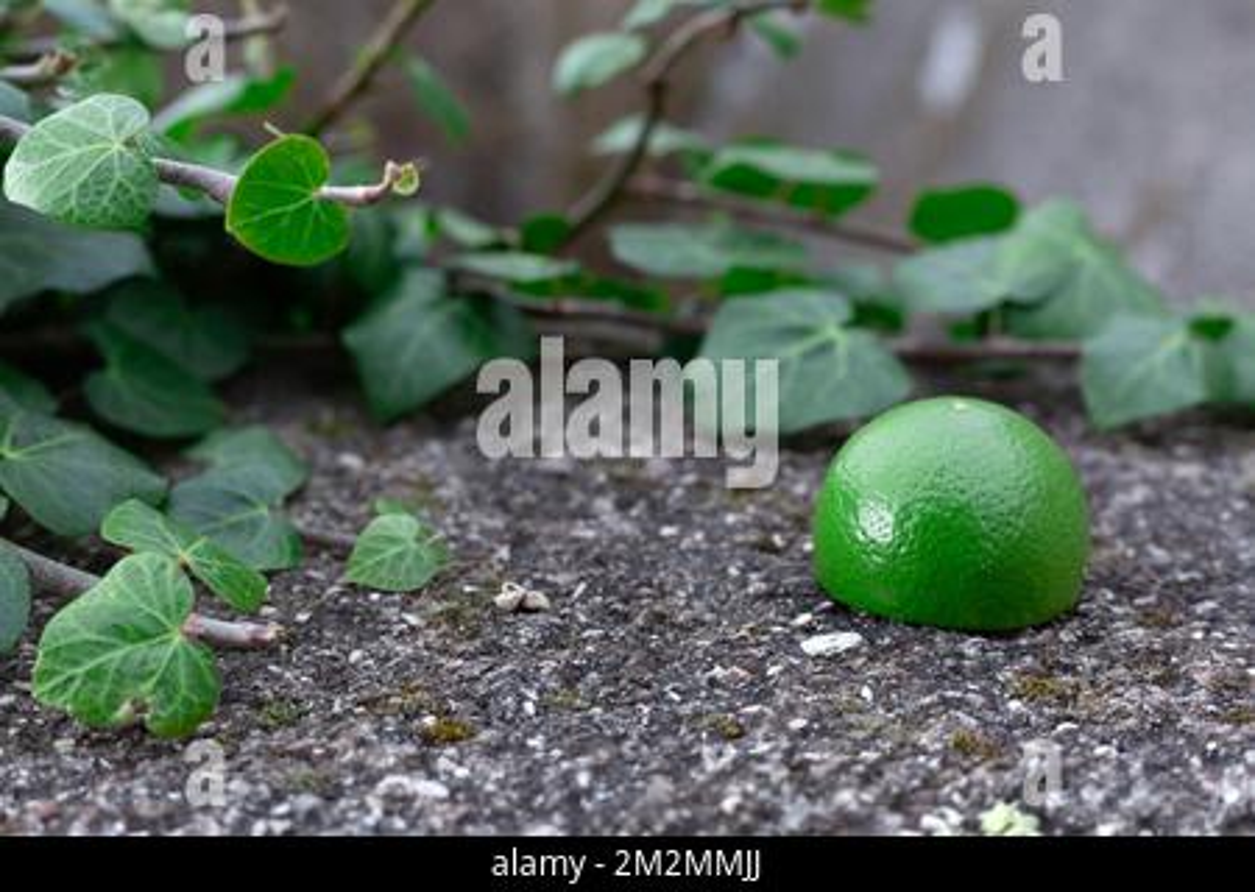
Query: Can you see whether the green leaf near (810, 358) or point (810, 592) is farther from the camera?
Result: Comparing point (810, 592) and the green leaf near (810, 358), the more distant object is the green leaf near (810, 358).
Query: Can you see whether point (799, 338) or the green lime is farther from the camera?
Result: Comparing the green lime and point (799, 338), the more distant object is point (799, 338).
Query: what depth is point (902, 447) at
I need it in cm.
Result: The z-distance from the camera to point (902, 447) is 48.9 centimeters.
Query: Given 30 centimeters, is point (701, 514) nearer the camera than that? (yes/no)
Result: no
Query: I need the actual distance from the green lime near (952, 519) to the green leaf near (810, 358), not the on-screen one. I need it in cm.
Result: In the real scene, the green lime near (952, 519) and the green leaf near (810, 358) are separated by 11.7 centimeters, point to point.
